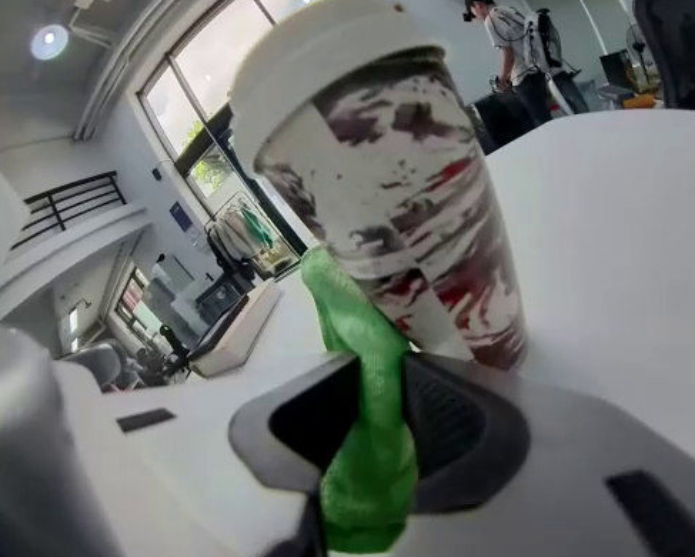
[request] Pixel (211, 139) is how far from the camera?
Options: 538cm | 380cm | 269cm | 190cm
[reply] 269cm
[request] pixel (247, 306) further from lens than pixel (191, 314)
Options: Yes | No
[reply] No
[request] distance pixel (257, 364) and pixel (203, 170)
Options: 394cm | 661cm
[reply] 394cm
[request] I need to know if pixel (257, 364) is closer than 86cm to the camera.
Options: No | Yes
[reply] Yes
[request] please estimate depth for pixel (210, 89)
Options: 50cm | 108cm | 231cm
[reply] 231cm
